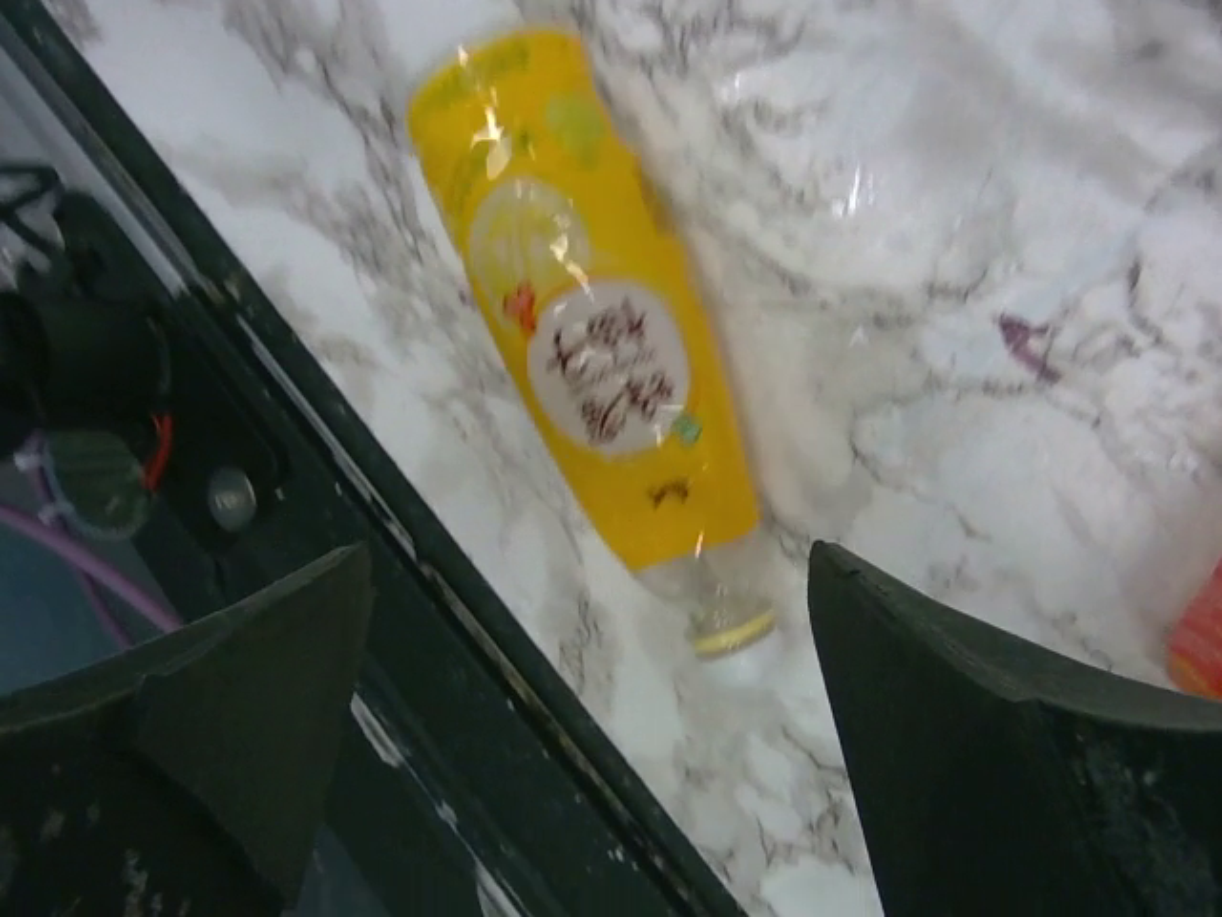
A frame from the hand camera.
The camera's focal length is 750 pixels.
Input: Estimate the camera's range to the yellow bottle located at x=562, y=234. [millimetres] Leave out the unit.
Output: 225
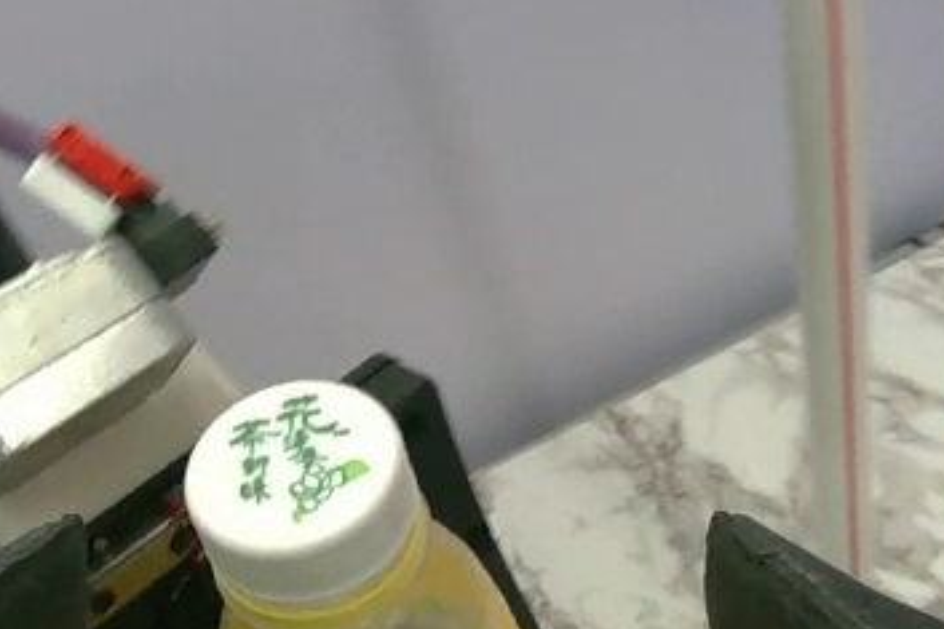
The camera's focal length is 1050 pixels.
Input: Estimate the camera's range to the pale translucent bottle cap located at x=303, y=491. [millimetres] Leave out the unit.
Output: 131
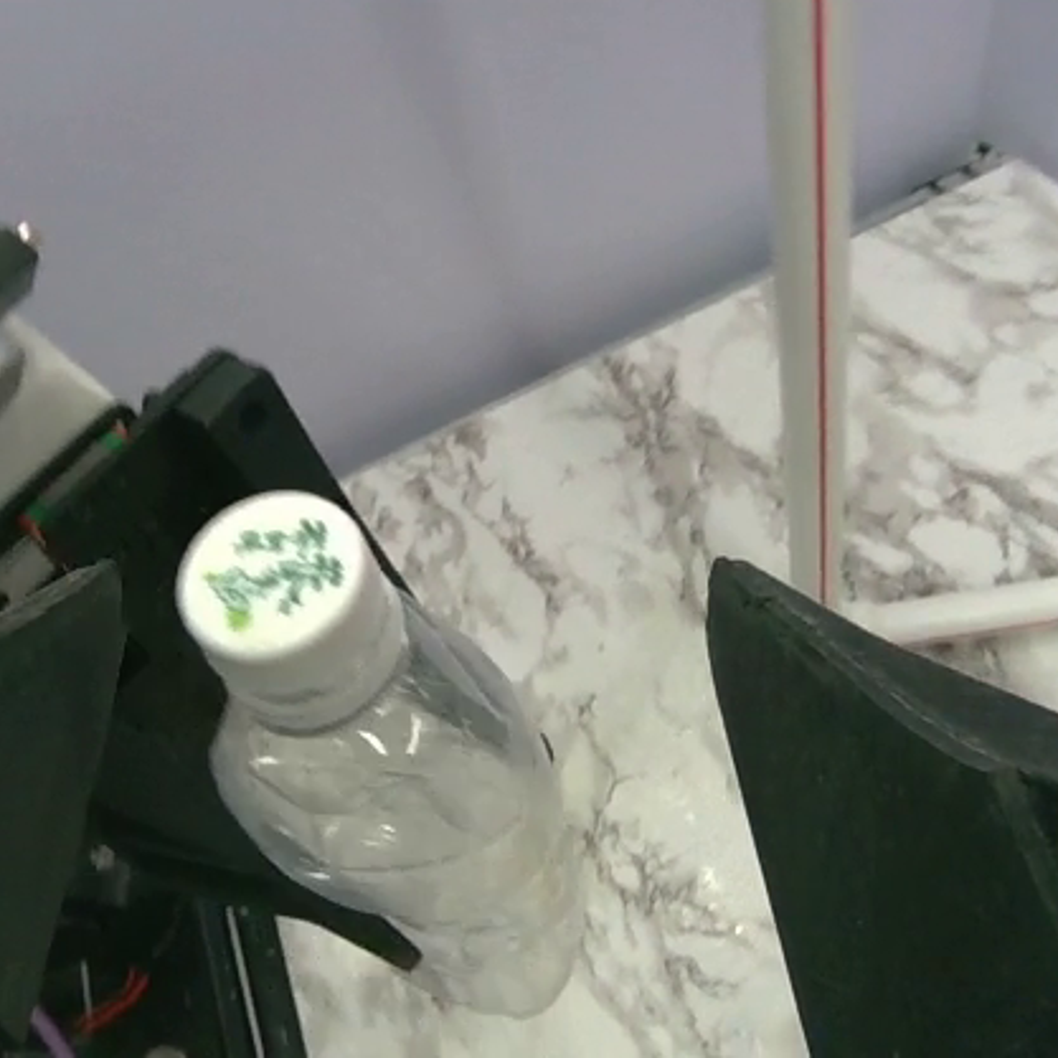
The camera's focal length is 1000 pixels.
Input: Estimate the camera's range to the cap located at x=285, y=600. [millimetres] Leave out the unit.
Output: 148
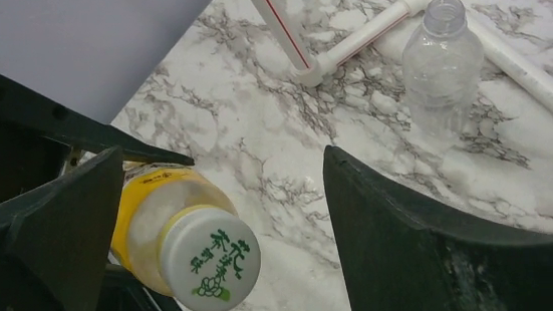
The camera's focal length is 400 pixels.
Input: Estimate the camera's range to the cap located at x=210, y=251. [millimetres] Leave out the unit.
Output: 120
